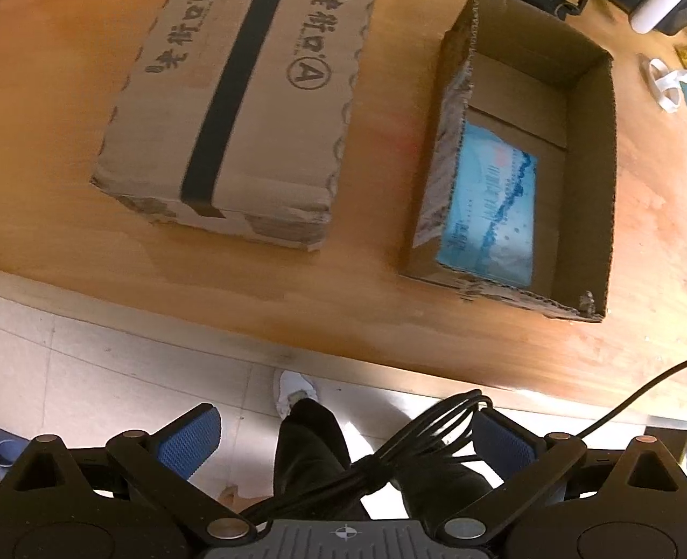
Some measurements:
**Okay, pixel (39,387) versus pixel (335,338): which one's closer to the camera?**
pixel (335,338)

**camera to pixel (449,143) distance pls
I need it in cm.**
23.2 centimetres

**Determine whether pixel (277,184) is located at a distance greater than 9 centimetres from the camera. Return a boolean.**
true

